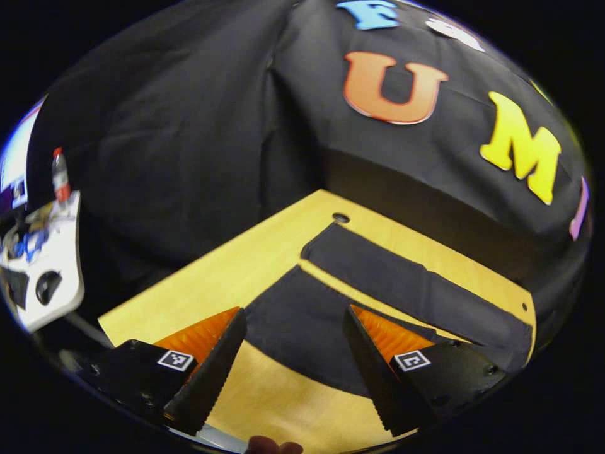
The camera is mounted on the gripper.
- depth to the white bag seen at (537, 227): no white bag in view
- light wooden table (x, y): (225, 271)
